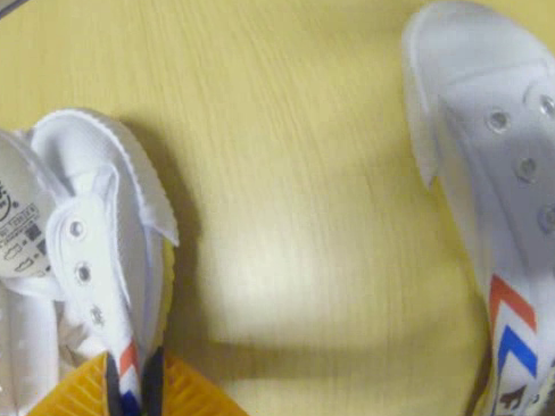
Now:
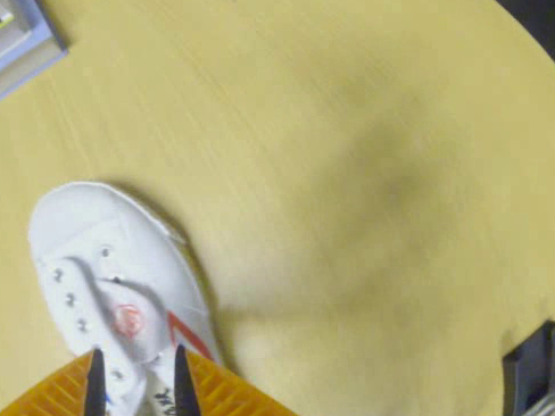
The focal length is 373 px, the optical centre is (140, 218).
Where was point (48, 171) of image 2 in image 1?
[360, 0]
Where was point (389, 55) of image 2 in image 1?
out of view
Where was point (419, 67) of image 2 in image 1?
out of view
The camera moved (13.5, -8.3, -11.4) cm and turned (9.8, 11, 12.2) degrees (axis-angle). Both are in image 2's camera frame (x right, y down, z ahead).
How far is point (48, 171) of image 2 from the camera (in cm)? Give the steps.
Match in image 1: (360, 0)
Lens distortion: too large to triangulate
Depth by eye: about 29.6 cm
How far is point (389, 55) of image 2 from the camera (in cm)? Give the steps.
Match in image 1: out of view, so can't triangulate
Depth by eye: about 21.3 cm
